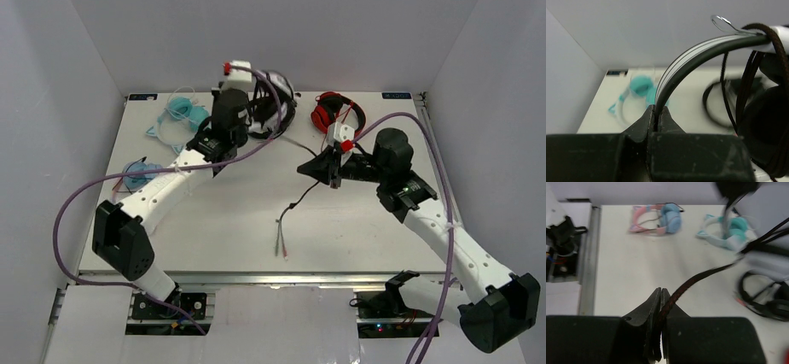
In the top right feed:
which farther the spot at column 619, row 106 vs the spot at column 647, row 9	the spot at column 619, row 106
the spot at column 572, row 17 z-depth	49 centimeters
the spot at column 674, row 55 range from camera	56 centimeters
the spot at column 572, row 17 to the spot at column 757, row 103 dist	58 centimeters
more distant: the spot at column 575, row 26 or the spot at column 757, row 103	the spot at column 575, row 26
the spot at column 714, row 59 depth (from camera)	54 centimeters
